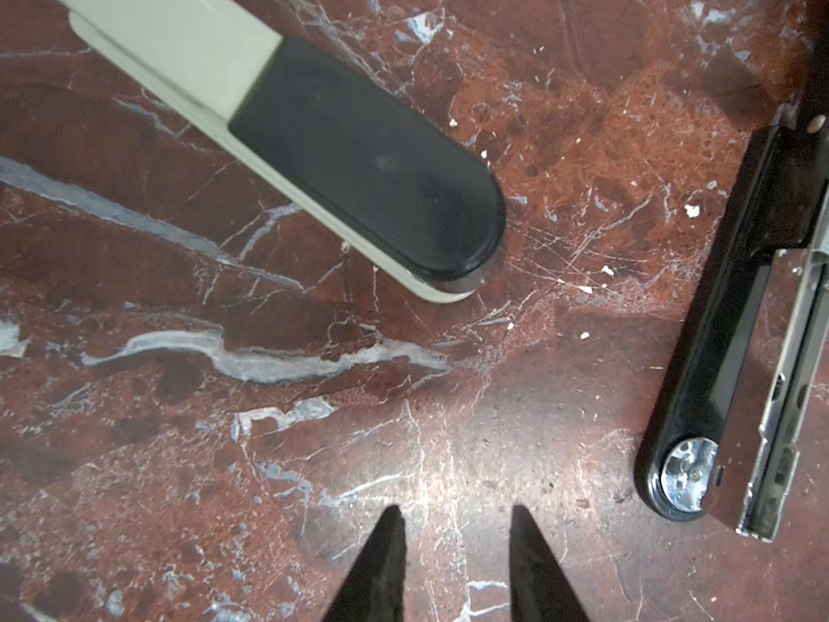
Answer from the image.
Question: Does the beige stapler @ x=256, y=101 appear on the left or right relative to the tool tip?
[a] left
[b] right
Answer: a

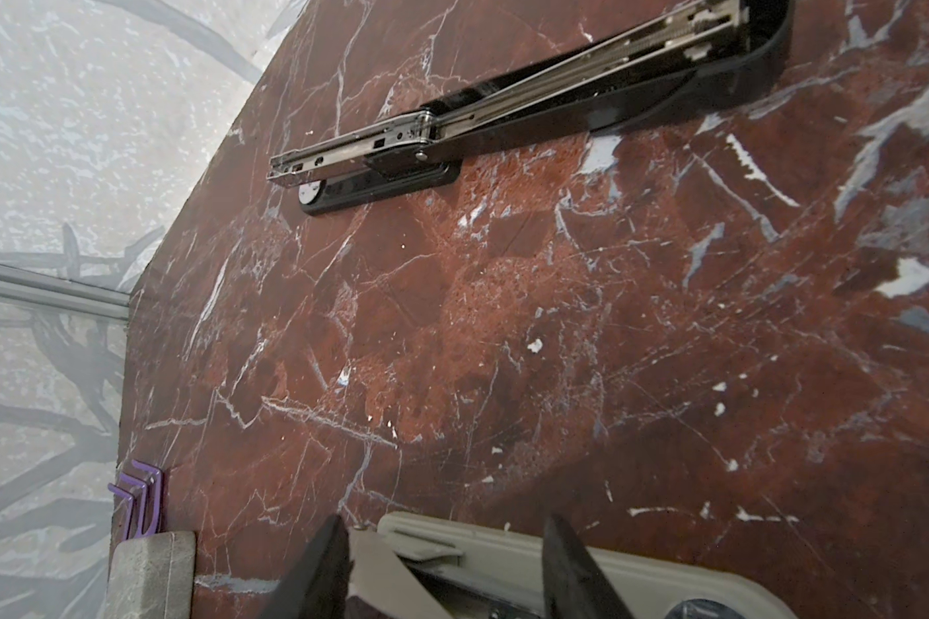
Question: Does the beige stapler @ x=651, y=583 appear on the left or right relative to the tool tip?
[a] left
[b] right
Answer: b

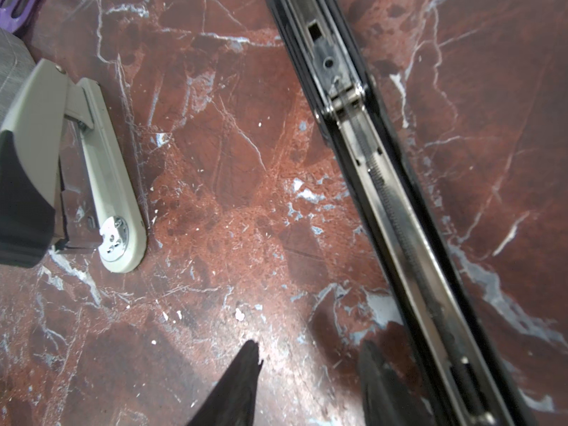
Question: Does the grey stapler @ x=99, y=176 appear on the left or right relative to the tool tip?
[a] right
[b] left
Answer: b

